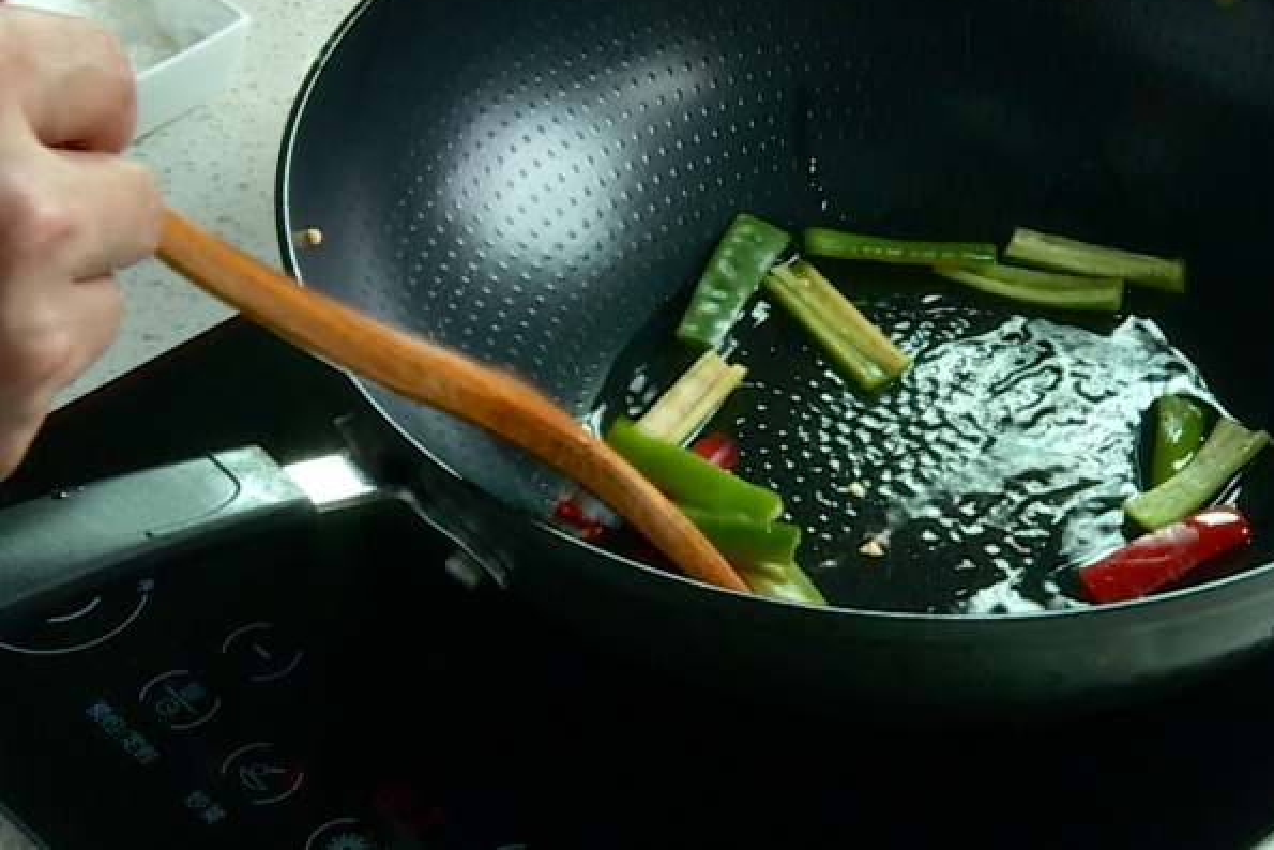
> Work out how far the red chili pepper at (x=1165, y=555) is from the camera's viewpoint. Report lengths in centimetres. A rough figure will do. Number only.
79
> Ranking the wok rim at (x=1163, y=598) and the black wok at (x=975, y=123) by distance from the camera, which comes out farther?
black wok
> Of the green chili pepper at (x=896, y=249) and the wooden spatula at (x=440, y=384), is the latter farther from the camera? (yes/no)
No
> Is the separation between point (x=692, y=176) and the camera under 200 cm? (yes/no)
Yes
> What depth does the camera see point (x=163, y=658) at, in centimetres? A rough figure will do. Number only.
72
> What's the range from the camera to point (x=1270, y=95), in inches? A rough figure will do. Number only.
35
